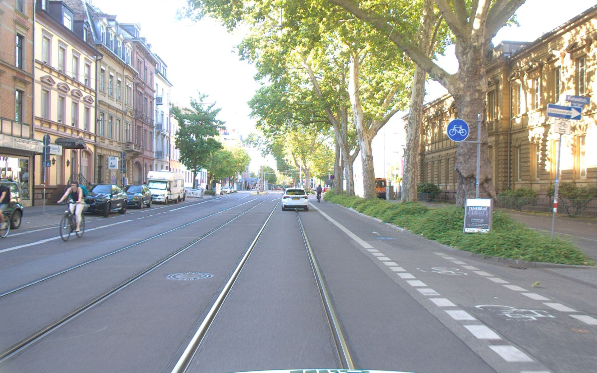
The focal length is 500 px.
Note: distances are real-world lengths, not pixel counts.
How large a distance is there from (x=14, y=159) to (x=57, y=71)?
7.38m

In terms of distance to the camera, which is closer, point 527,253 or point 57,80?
point 527,253

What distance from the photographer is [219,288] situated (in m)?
7.67

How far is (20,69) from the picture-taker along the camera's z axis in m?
31.5

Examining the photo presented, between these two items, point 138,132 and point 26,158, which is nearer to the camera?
point 26,158

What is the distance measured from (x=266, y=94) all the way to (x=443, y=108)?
18.3 meters

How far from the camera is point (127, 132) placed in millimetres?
52289

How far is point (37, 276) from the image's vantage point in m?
8.44

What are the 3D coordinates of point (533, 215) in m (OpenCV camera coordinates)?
(11.83, 1.58, 25.83)

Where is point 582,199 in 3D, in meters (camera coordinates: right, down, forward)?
(13.27, 0.74, 23.88)

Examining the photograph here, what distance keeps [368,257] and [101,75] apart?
4036 cm

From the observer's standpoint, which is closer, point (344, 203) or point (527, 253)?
point (527, 253)

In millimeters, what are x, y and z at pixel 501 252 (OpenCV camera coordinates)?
(4417, 1478, 11220)

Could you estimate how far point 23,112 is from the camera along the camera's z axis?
31.5m

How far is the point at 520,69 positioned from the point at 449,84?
22411 millimetres

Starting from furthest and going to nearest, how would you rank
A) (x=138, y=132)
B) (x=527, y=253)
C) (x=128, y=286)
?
1. (x=138, y=132)
2. (x=527, y=253)
3. (x=128, y=286)

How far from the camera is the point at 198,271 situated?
29.6 ft

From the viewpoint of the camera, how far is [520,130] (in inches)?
1358

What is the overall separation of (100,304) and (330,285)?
11.2 ft

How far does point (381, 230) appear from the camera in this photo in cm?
1857

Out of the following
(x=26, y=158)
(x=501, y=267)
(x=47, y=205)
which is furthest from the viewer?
(x=47, y=205)

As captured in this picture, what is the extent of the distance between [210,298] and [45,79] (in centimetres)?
3210

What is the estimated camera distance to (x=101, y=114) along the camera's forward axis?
44.8 meters
